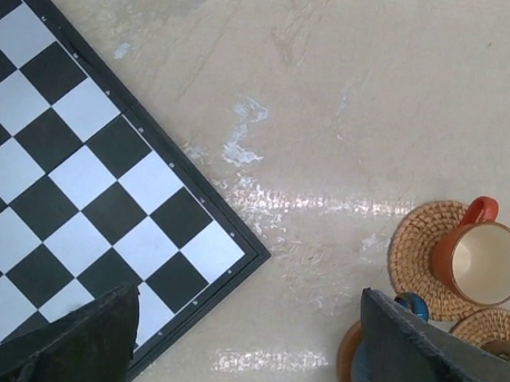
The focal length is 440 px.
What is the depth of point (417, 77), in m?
0.39
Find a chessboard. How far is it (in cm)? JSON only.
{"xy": [55, 195], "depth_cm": 32.0}
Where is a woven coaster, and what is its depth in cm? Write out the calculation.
Position in the image: (433, 219)
Edge pixels: (423, 205), (437, 319)
Span in pixels = sqrt((437 - 423)^2 + (319 - 205)^2) = 115 px
Real span ≈ 10.1 cm
Depth = focal length * real span / span in pixels = 440 * 10.1 / 115 = 38.6 cm
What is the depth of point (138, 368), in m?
0.33
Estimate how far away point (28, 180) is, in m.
0.32
